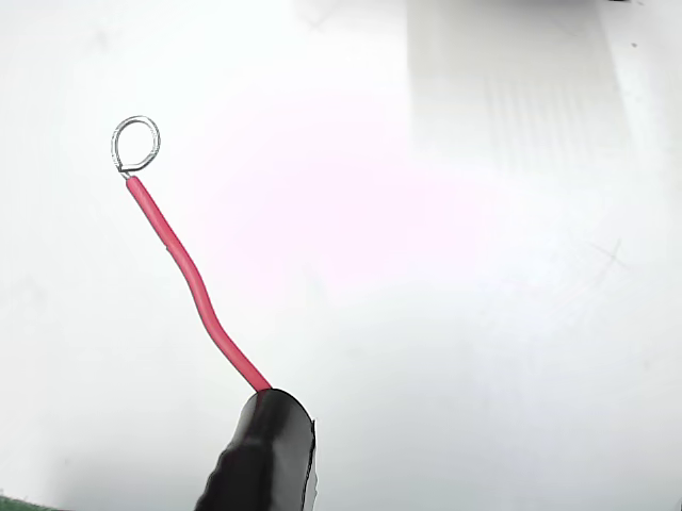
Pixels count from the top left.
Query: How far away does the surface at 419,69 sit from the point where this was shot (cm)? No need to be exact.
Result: Its depth is about 30 centimetres.
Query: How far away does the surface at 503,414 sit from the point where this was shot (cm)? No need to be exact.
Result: Its depth is about 25 centimetres.
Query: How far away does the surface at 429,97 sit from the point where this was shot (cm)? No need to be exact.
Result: Its depth is about 29 centimetres.
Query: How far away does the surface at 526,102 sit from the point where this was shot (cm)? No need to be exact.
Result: Its depth is about 29 centimetres.
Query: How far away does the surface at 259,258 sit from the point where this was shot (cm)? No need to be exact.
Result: Its depth is about 28 centimetres.
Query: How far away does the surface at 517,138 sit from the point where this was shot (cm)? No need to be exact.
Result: Its depth is about 28 centimetres.
